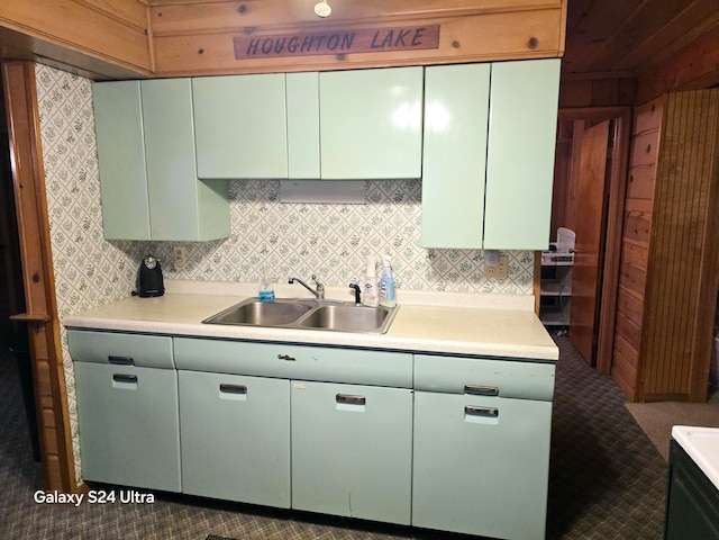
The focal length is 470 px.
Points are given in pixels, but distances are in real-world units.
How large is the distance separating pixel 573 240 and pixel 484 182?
3.35 m

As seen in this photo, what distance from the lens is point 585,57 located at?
305 centimetres

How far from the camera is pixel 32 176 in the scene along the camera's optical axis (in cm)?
199

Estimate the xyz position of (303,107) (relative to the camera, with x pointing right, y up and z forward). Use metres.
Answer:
(-0.25, 0.73, 2.11)

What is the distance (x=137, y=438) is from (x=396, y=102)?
1.93 m

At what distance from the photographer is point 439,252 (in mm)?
2393

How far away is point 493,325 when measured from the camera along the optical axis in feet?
6.72

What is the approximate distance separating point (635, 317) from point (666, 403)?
0.62m

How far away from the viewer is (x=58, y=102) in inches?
83.0

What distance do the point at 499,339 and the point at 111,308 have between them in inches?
72.6

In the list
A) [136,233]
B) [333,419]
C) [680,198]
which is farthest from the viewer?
[680,198]

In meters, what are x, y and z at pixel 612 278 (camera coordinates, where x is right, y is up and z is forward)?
(1.97, -0.07, 3.65)

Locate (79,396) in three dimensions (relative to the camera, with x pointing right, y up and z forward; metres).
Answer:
(-1.33, -0.60, 2.23)

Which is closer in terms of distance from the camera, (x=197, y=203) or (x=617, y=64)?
(x=197, y=203)

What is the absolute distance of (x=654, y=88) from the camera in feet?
10.2

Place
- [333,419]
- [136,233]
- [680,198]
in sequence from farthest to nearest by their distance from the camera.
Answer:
1. [680,198]
2. [136,233]
3. [333,419]

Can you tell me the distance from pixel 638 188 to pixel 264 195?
2.59 metres

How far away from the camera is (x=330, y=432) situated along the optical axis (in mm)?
1981

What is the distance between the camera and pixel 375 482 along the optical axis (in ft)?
6.48

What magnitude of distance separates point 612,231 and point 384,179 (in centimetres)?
228

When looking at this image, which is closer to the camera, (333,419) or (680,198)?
(333,419)

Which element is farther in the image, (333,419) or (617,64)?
(617,64)

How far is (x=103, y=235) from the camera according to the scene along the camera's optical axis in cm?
241
